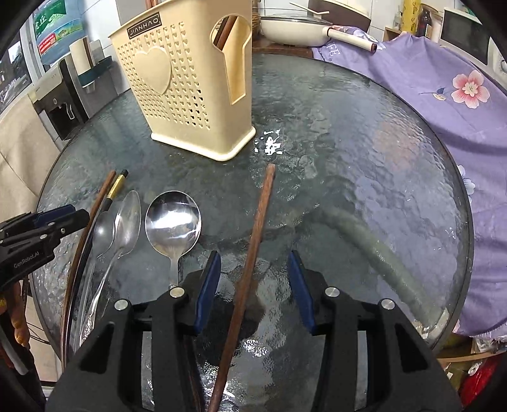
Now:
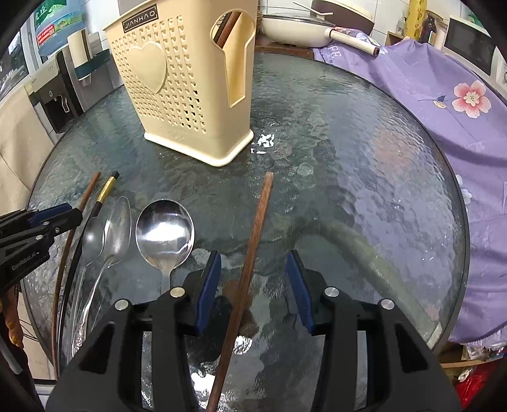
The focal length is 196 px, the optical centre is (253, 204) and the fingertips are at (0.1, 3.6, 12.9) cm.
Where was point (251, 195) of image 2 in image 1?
[254, 186]
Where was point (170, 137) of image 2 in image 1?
[176, 135]
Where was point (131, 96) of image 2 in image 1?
[137, 99]
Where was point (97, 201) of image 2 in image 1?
[107, 198]
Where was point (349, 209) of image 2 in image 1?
[349, 197]
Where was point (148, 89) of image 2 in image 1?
[154, 91]
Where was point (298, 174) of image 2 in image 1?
[299, 165]
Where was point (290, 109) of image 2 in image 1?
[291, 106]
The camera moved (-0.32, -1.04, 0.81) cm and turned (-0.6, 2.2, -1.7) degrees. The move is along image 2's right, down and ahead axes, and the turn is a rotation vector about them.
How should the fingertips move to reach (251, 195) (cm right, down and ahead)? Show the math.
In image 1: (254, 186)
Lens distortion: small
Corrected for the turn = (254, 186) rotated by (0.6, -2.2, 1.7) degrees = (247, 184)
Shift in y = 184 - 195 = -11 px
Pixels from centre = 184 - 204 = -20 px
Depth = (focal length * move down - pixels from centre * move ahead) / shift = (196 * (-1.04) - (-20) * 0.81) / (-11) = (-203.84 - (-16.2)) / (-11) = -187.64 / (-11) = 17.1 cm
Right of the camera = (x - centre x) * depth / focal length = (251 - 253) * 17.1 / 196 = -0.2 cm
Down from the camera = (y - centre y) * depth / focal length = (195 - 204) * 17.1 / 196 = -0.8 cm
From the fingertips = (right, down, depth) - fingertips = (-0.2, -0.8, 17.1) - (0.1, 3.6, 12.9) = (-0.3, -4.4, 4.2) cm
Would the fingertips close on that exact spot? no
